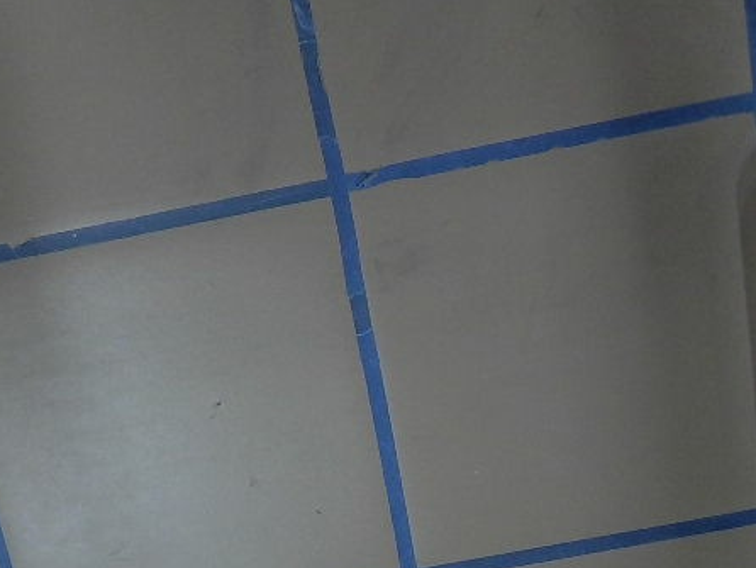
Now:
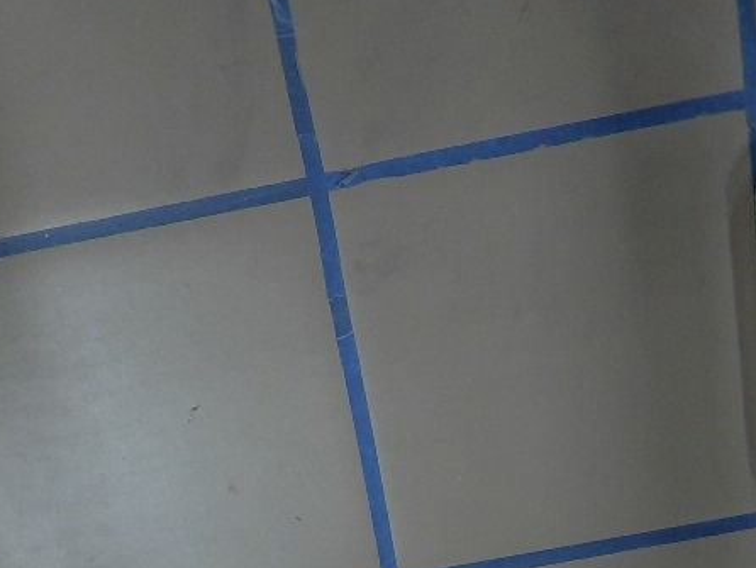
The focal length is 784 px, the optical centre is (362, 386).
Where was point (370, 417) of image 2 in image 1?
[389, 413]
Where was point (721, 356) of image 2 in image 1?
[733, 353]
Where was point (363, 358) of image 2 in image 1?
[382, 355]
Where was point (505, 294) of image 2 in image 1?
[521, 291]
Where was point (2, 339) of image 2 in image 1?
[31, 337]
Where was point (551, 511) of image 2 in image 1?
[567, 505]
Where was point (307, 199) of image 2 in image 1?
[328, 199]
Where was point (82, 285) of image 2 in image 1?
[109, 284]
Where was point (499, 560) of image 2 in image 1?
[515, 554]
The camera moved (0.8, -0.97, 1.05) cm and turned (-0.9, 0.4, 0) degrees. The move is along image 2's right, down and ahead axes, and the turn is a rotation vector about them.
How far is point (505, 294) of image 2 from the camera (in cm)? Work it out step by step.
Same point in image 1: (521, 291)
Lens distortion: small
Corrected for the turn = (521, 291) rotated by (0.9, -0.4, 0) degrees = (516, 279)
Disparity in y = 279 - 294 = -15 px
Pixels from centre = 279 - 386 = -107 px
Depth = (focal length * move down - pixels from centre * move ahead) / disparity = (784 * (-0.97) - (-107) * 1.05) / (-15) = (-760.48 - (-112.35)) / (-15) = -648.13 / (-15) = 43.2 cm
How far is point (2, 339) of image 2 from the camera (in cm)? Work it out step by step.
Same point in image 1: (31, 337)
Lens distortion: small
Corrected for the turn = (31, 337) rotated by (0.9, -0.4, 0) degrees = (24, 324)
Disparity in x = 24 - 2 = 22 px
Pixels from centre = 24 - 362 = -338 px
Depth = (focal length * move right - pixels from centre * move ahead) / disparity = (784 * 0.8 - (-338) * 1.05) / 22 = (627.2 - (-354.9)) / 22 = 982.1 / 22 = 44.6 cm
